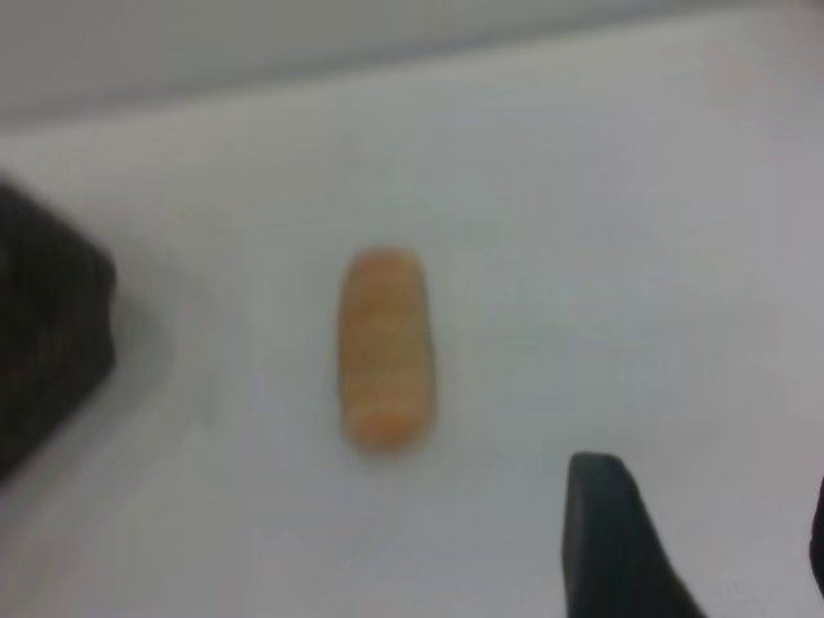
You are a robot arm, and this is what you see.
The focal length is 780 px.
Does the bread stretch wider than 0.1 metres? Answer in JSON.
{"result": false}
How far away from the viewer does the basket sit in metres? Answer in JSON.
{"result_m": 0.512}
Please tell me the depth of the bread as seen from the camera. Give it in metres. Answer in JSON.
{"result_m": 0.501}
